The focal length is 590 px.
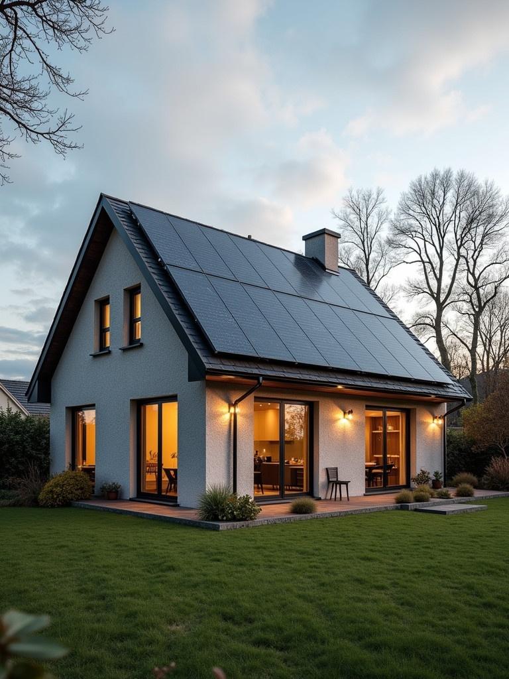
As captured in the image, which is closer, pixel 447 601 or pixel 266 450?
pixel 447 601

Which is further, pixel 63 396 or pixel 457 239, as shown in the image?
pixel 457 239

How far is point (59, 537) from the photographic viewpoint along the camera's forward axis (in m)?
9.09

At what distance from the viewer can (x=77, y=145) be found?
7.64 metres

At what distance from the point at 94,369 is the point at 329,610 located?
11.4m

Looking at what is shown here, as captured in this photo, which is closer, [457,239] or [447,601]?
[447,601]

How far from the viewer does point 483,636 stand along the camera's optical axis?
4680 millimetres

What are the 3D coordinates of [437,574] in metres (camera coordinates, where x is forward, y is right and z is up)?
(6.71, 2.08, -2.67)

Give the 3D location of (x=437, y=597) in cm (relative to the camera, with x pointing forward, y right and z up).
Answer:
(575, 178, -251)

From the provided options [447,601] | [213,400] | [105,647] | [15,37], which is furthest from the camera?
[213,400]

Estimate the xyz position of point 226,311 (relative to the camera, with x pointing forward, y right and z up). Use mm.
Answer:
(12797, -596, 611)

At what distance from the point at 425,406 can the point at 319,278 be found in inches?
195

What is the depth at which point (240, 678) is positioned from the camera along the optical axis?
389 cm

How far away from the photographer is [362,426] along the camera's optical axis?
50.6ft

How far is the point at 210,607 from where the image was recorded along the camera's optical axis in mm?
5422

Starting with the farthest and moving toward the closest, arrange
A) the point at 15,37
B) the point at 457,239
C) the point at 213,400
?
the point at 457,239 → the point at 213,400 → the point at 15,37

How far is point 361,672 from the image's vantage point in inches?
158

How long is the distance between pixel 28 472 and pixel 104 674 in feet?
46.3

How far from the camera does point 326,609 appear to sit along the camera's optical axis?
17.5 ft

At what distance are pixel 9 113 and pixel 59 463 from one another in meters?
11.4

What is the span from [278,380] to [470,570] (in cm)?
611

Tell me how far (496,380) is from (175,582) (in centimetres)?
2265

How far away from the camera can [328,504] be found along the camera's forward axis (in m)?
13.0
